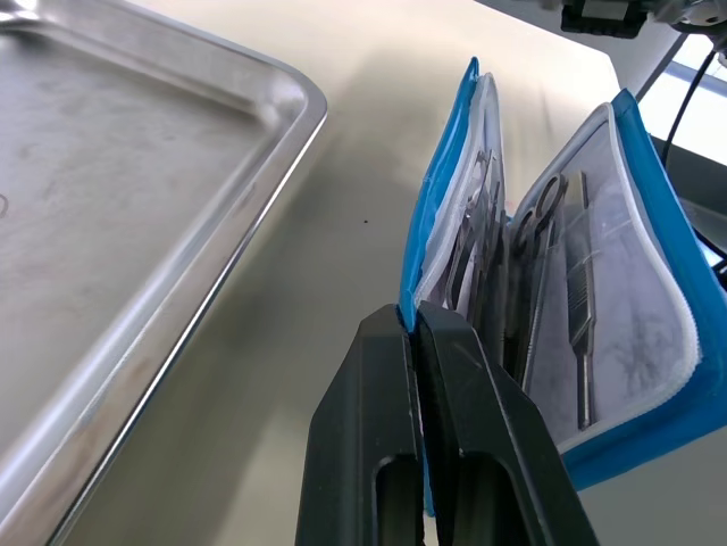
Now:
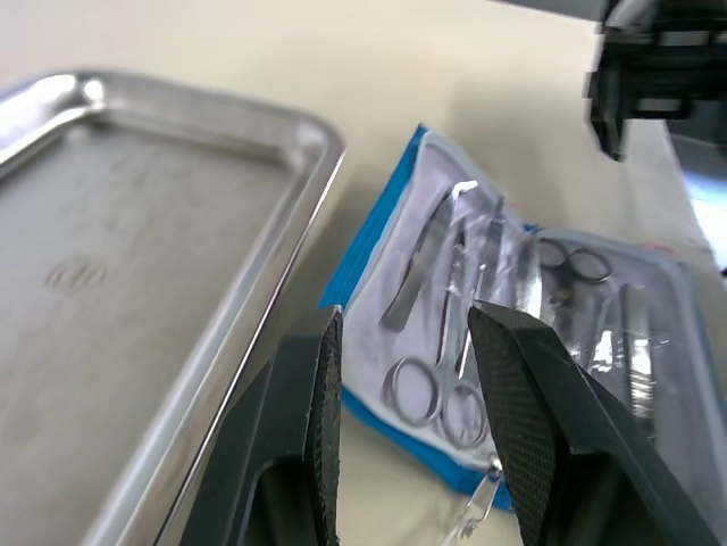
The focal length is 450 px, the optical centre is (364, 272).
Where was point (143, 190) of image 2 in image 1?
[76, 121]
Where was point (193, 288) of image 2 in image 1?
[126, 242]
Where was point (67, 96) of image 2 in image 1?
out of view
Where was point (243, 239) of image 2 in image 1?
[197, 193]
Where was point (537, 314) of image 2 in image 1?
hidden
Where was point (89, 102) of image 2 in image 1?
[18, 10]
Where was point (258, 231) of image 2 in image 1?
[216, 187]
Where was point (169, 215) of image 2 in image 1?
[106, 154]
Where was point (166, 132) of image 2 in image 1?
[114, 62]
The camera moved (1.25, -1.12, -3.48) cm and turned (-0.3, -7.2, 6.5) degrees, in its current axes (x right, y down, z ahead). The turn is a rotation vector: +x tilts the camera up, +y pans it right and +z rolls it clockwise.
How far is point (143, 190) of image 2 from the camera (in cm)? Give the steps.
In image 1: (76, 121)
Lens distortion: small
Without the rotation = (76, 121) rotated by (0.3, 7.2, -6.5) degrees = (136, 157)
Disparity in y = 157 - 190 = -33 px
Pixels from centre = 157 - 272 = -115 px
Depth = (focal length * move down - pixels from centre * move ahead) / disparity = (450 * (-1.12) - (-115) * (-3.48)) / (-33) = (-504 - 400.2) / (-33) = -904.2 / (-33) = 27.4 cm
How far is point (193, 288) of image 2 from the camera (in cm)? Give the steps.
In image 1: (126, 242)
Lens distortion: small
Without the rotation = (126, 242) rotated by (0.3, 7.2, -6.5) degrees = (192, 264)
Disparity in y = 264 - 288 = -24 px
Pixels from centre = 264 - 272 = -8 px
Depth = (focal length * move down - pixels from centre * move ahead) / disparity = (450 * (-1.12) - (-8) * (-3.48)) / (-24) = (-504 - 27.84) / (-24) = -531.84 / (-24) = 22.2 cm
